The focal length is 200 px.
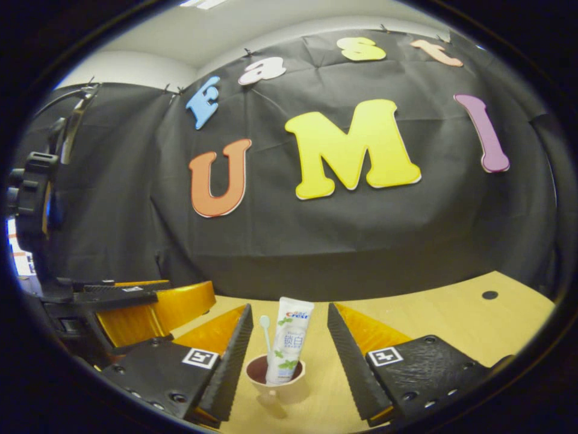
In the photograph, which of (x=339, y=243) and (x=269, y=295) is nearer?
(x=339, y=243)

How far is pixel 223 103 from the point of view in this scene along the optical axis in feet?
2.287

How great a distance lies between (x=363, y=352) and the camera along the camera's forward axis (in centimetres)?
6.6

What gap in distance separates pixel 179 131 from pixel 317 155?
774mm

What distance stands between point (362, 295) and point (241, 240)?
416mm

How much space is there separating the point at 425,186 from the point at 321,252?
34.6cm

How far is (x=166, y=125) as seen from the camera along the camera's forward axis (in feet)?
2.664

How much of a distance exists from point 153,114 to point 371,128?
3.845 feet

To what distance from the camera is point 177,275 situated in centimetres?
73.6

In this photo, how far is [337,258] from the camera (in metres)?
0.495

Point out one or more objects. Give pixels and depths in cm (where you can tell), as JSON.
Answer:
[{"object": "beige cup", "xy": [279, 390]}, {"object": "pale toothbrush", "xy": [265, 325]}, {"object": "wooden desktop", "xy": [446, 325]}, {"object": "white toothpaste tube", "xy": [289, 340], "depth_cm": 19.1}]

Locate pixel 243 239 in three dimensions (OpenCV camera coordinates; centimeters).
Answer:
(-14.5, 7.9, 60.4)

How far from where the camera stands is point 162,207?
75.6 centimetres

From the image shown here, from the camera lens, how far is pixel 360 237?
0.472 m

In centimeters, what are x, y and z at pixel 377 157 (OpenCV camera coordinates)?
(23.1, -17.9, 45.1)

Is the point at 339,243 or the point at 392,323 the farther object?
the point at 339,243

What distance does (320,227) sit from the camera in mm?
519

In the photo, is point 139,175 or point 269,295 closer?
point 269,295
